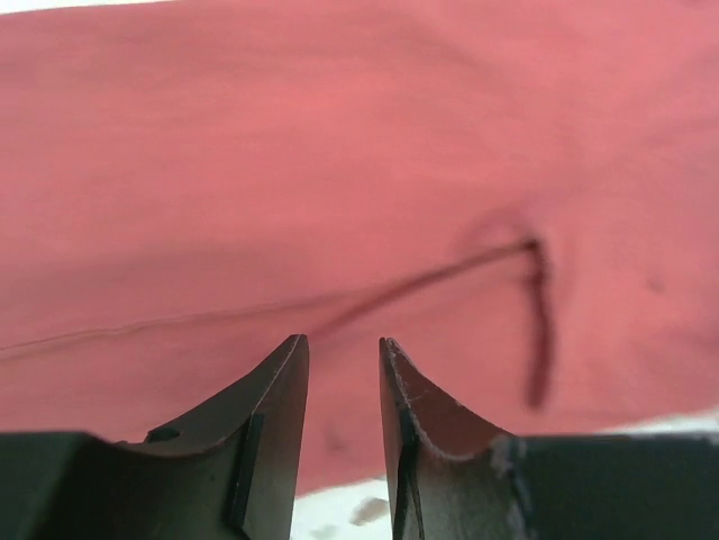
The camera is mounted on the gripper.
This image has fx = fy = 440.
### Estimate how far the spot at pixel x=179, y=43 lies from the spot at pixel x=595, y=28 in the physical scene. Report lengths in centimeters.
Approx. 19.6 centimeters

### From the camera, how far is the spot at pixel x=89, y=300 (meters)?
Approx. 0.186 meters

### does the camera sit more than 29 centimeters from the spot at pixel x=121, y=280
No

